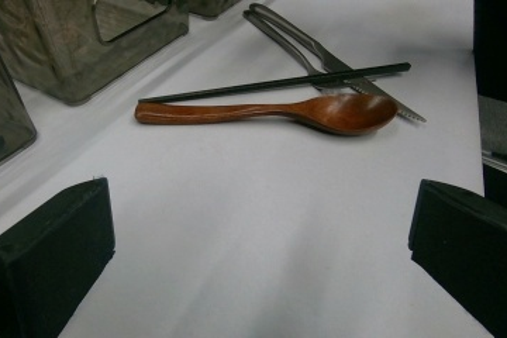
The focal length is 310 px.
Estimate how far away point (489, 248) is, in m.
0.062
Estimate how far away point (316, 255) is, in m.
0.159
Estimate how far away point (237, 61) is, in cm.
27.4
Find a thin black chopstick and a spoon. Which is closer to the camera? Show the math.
Thin black chopstick: pixel (338, 76), depth ≈ 26.0 cm
Spoon: pixel (347, 114), depth ≈ 21.4 cm
Comparison: 21.4 < 26.0
Answer: spoon
